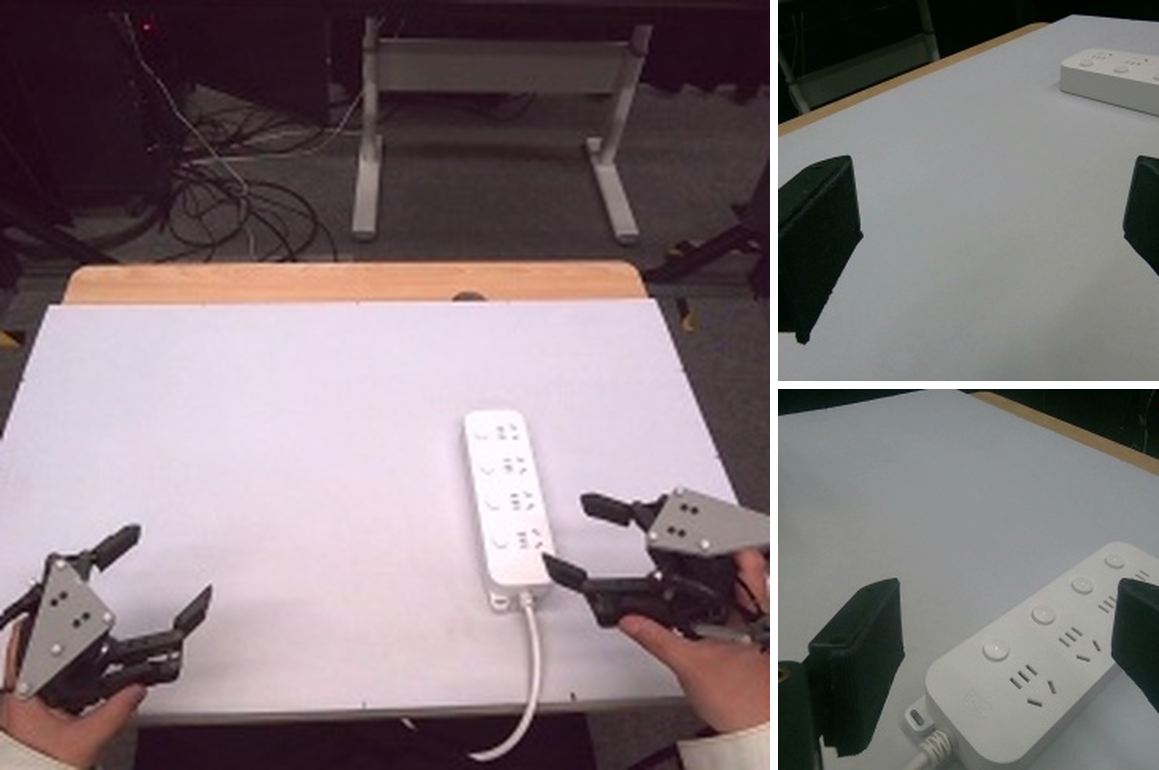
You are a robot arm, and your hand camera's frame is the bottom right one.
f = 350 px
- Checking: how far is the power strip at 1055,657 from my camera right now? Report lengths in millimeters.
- 198 millimeters
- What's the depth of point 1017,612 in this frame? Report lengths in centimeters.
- 22.3 centimeters
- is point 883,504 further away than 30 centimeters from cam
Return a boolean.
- true
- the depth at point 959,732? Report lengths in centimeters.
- 16.6 centimeters
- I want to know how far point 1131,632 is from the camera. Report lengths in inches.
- 3.6 inches
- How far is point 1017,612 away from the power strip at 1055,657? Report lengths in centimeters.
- 3.9 centimeters
